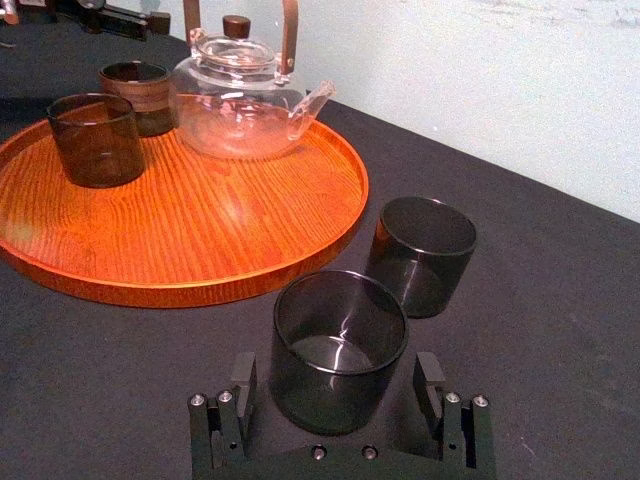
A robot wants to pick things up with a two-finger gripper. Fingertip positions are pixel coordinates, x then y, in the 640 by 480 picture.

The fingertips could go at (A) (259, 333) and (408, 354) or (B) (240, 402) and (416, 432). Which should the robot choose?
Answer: A

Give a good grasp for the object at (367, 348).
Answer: [[253, 330], [414, 371]]

